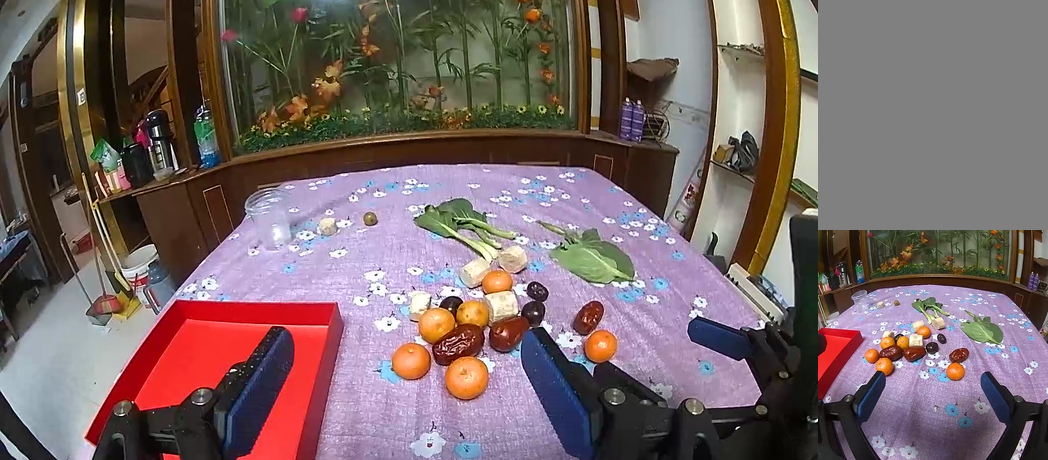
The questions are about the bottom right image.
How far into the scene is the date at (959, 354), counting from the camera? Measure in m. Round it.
0.24 m

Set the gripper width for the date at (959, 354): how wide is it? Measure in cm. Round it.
3 cm

